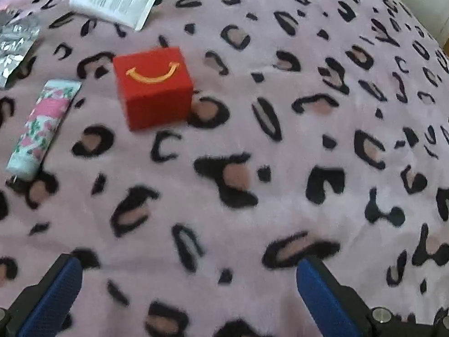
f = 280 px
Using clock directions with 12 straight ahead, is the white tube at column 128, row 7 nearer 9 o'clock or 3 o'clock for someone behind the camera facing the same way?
9 o'clock.
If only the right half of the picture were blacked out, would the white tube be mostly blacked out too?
No.
